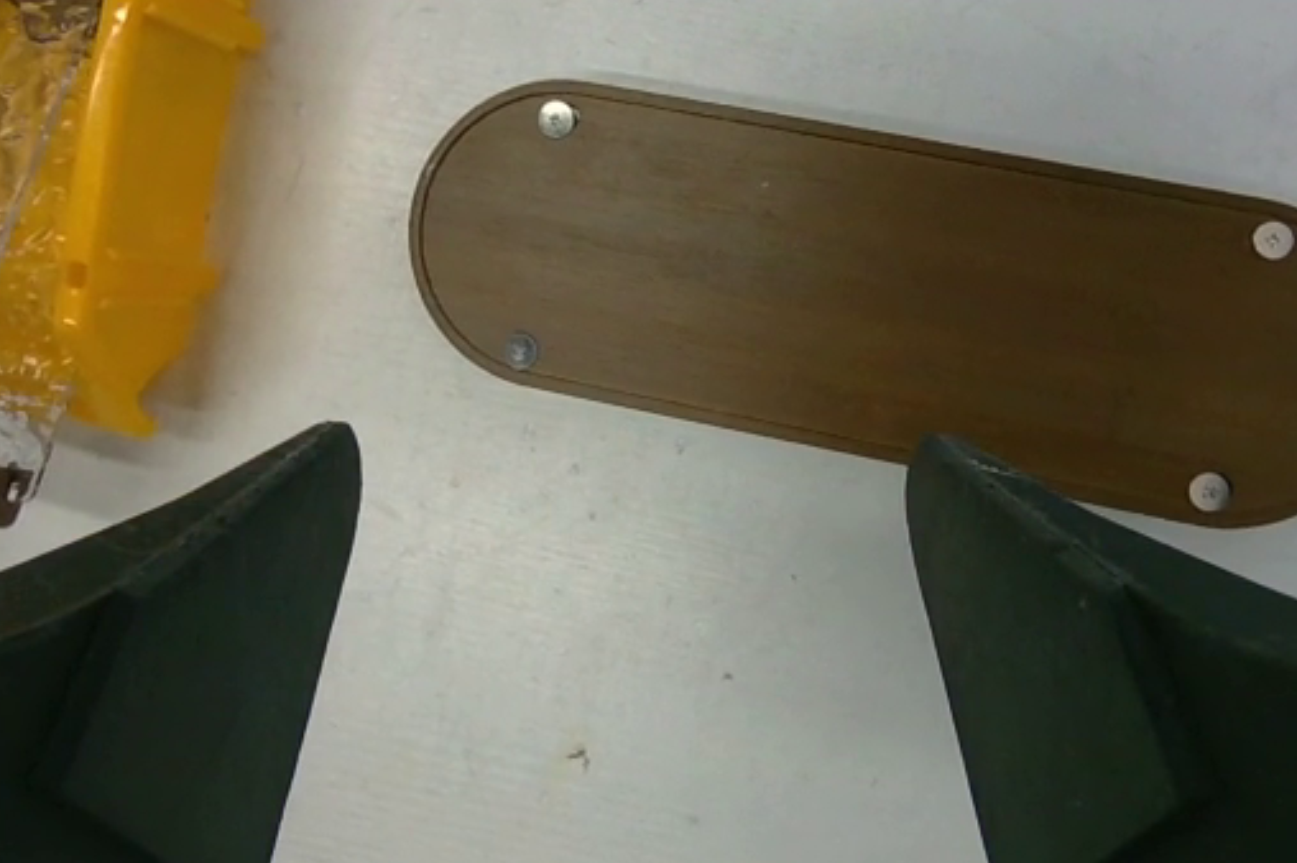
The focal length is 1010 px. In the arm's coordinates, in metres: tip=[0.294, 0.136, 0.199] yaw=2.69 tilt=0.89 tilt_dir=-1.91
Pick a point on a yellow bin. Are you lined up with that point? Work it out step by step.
Yellow bin: pixel (146, 118)
Where the gripper would land, going straight down: (710, 390)
Offset right in the picture ~ -0.173 m
Offset up in the picture ~ 0.084 m
Picture right, in the arm's axes = (cos(yaw), sin(yaw)) = (cos(2.69), sin(2.69)) = (-0.900, 0.436)
Picture up, in the arm's axes = (-sin(yaw), cos(yaw)) = (-0.436, -0.900)
Move = offset right * picture right + offset up * picture up = -0.173 * (-0.900, 0.436) + 0.084 * (-0.436, -0.900) = (0.119, -0.151) m
Target = tip + move = (0.294, 0.136) + (0.119, -0.151) = (0.413, -0.015) m
Distance to move = sqrt(0.119**2 + (-0.151)**2) = 0.192 m
Lined up (within 0.02 m)? 0.192 >= 0.02, so no
